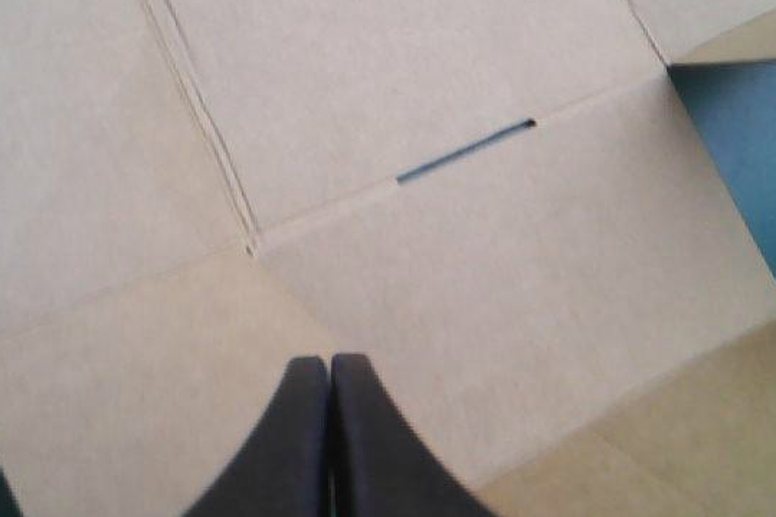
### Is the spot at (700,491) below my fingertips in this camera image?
Yes.

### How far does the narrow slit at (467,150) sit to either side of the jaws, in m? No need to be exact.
Right by 0.06 metres.

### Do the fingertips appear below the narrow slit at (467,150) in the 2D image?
Yes.

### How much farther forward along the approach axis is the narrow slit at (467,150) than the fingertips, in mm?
168 millimetres.

